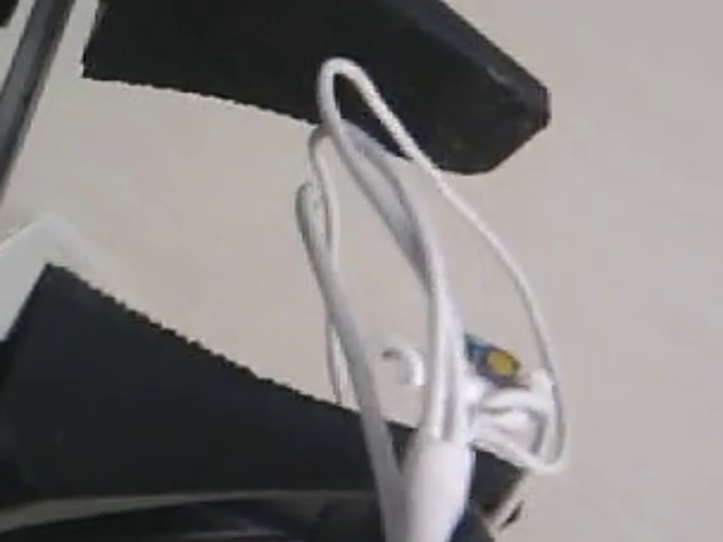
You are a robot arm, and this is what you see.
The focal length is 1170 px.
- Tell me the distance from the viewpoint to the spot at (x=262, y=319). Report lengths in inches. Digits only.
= 17.3
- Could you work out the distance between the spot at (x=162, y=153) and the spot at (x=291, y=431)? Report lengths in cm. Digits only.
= 36.2
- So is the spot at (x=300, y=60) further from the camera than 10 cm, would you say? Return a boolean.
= True
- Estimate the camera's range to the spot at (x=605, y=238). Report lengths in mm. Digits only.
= 455
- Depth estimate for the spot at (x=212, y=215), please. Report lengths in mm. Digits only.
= 470
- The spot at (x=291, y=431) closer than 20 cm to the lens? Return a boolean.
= True
